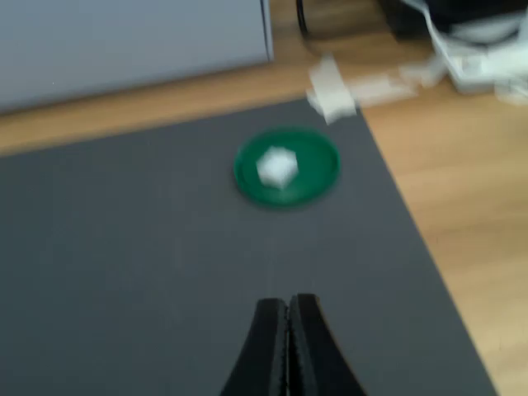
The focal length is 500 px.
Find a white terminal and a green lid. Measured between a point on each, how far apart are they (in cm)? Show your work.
White terminal: pixel (277, 168), depth: about 42.3 cm
Green lid: pixel (316, 153), depth: about 44.5 cm
Difference in the image plane: about 3.8 cm
Depth difference = 44.5 - 42.3 = 2.2 cm
Total distance = sqrt(difference in the image plane^2 + depth difference^2) = sqrt(3.8^2 + 2.2^2) = 4.4 cm
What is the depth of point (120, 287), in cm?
38.4
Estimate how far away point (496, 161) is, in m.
0.416
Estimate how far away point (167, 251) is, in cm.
40.1
